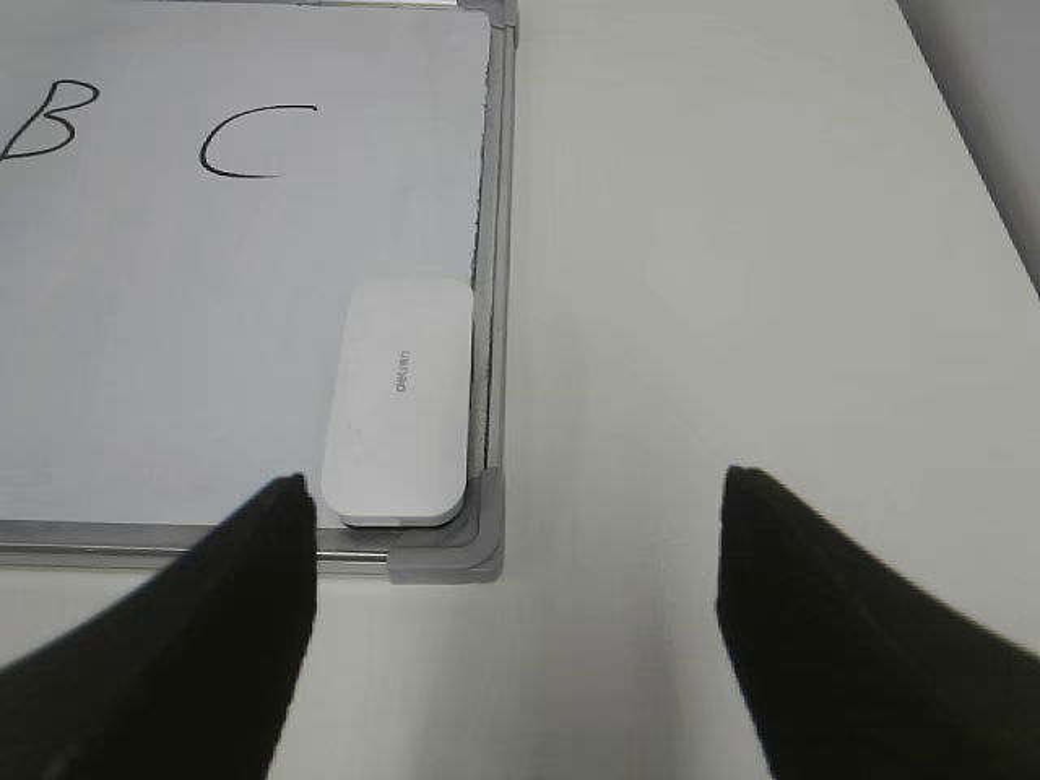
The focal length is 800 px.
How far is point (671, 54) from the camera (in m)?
0.57
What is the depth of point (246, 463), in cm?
36.0
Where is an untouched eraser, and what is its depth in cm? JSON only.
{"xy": [398, 421], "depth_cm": 34.3}
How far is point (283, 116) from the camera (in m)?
0.51
